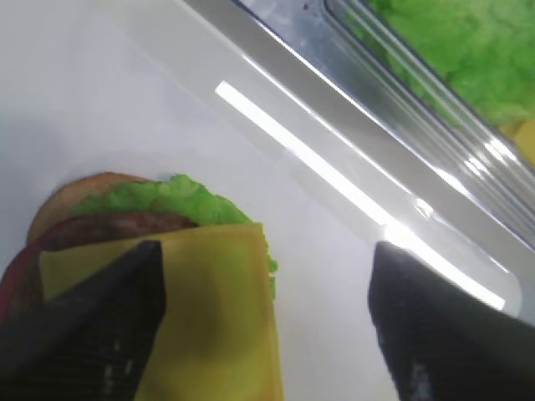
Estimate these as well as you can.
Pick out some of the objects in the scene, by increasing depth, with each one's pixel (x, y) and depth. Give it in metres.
1. brown meat patty: [21, 284]; 0.171 m
2. yellow cheese slice: [216, 338]; 0.171 m
3. green lettuce leaf: [181, 195]; 0.192 m
4. green lettuce leaf: [482, 50]; 0.192 m
5. clear plastic tray: [464, 150]; 0.194 m

